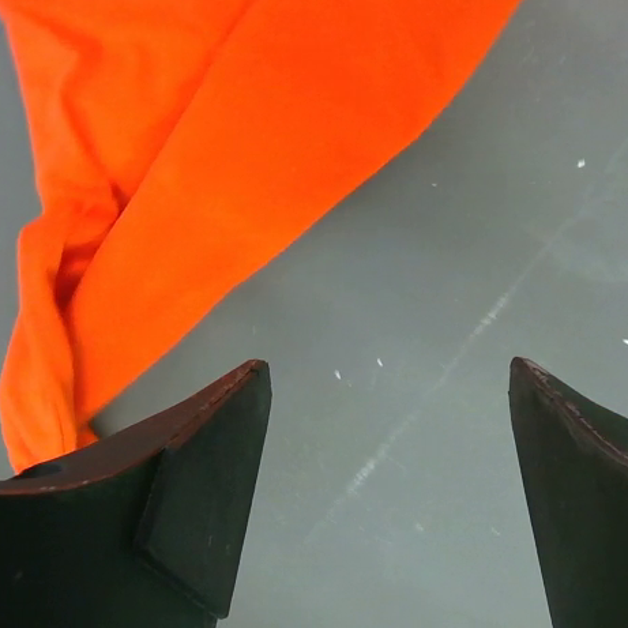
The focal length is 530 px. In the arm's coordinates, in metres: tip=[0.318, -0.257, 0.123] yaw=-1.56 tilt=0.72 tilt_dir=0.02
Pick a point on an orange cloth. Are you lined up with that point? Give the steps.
Orange cloth: at (206, 112)
Going straight down, the gripper lands at: (391, 312)
Error right in the picture ≈ -0.071 m
Error up in the picture ≈ 0.085 m
Picture right, in the arm's axes = (cos(yaw), sin(yaw)) = (cos(-1.56), sin(-1.56)) = (0.011, -1.000)
Picture up, in the arm's axes = (-sin(yaw), cos(yaw)) = (1.000, 0.011)
Move = error right × picture right + error up × picture up = -0.071 × (0.011, -1.000) + 0.085 × (1.000, 0.011) = (0.084, 0.072) m
Target = tip + move = (0.318, -0.257) + (0.084, 0.072) = (0.402, -0.185) m
Distance to move = √(0.084² + 0.072²) = 0.111 m
Lined up (within 0.02 m)? 0.111 ≥ 0.02, so no
